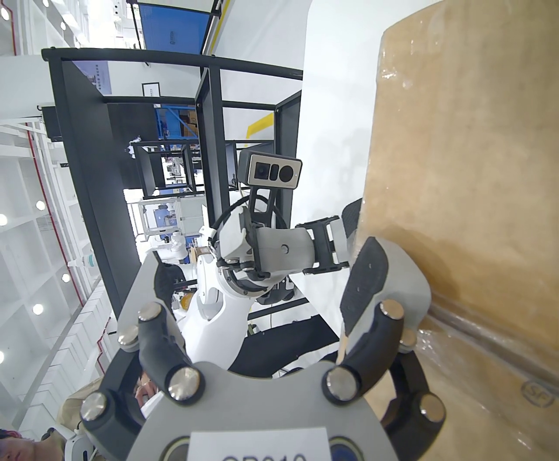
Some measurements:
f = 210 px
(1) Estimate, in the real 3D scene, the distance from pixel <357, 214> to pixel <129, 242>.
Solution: about 75.1 cm
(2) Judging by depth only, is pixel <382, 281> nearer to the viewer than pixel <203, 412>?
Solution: no
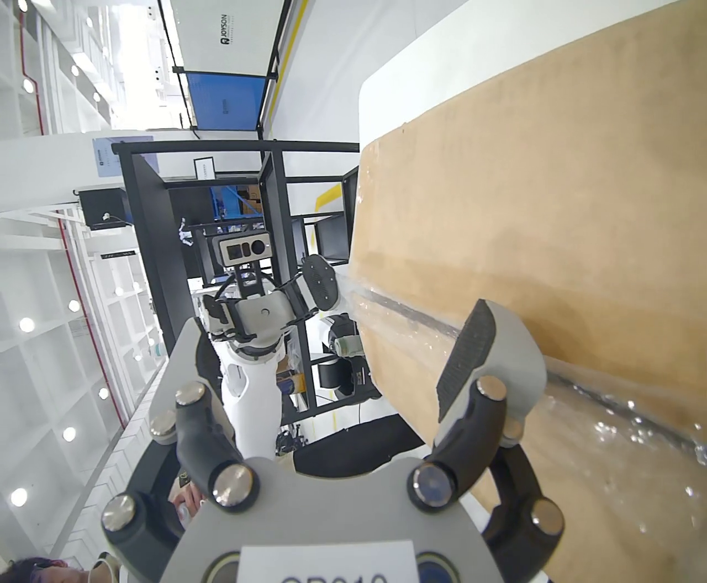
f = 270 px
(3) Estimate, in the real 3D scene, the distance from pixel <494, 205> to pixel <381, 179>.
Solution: about 10.6 cm
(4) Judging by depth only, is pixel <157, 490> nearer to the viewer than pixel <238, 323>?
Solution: yes
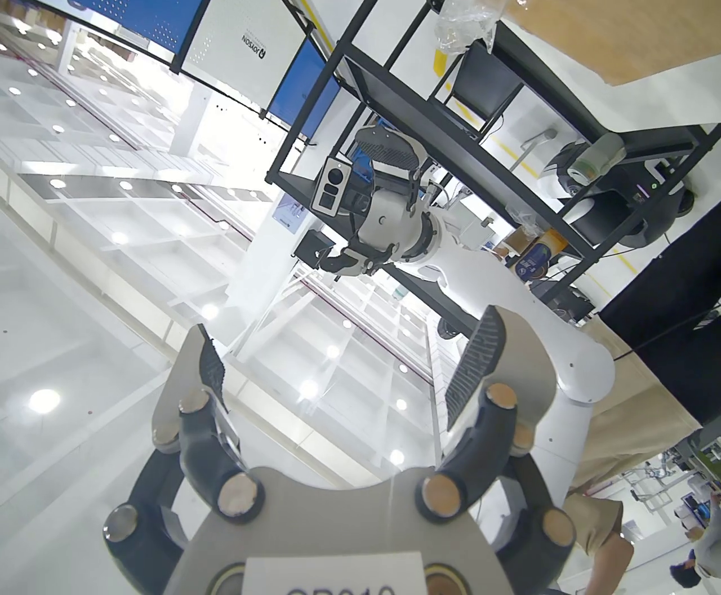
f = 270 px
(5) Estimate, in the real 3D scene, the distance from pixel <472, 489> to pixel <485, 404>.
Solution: about 2.1 cm
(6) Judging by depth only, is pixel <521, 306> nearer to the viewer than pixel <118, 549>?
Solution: no
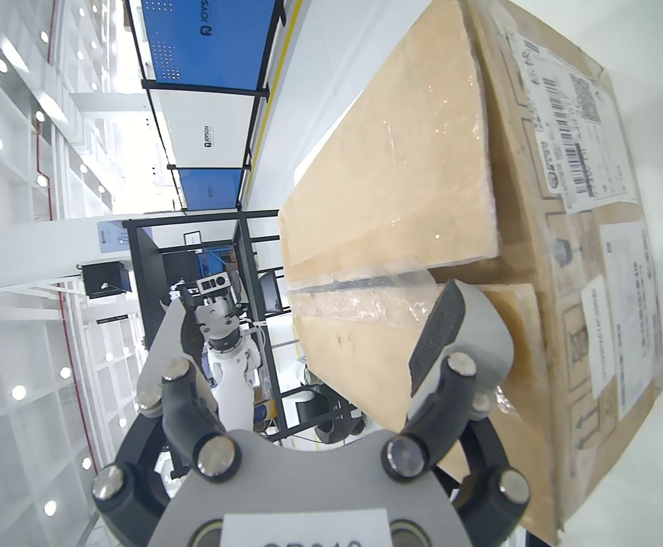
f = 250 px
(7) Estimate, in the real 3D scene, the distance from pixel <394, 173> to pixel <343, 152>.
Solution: about 6.4 cm
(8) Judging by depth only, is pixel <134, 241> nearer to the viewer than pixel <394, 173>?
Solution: no
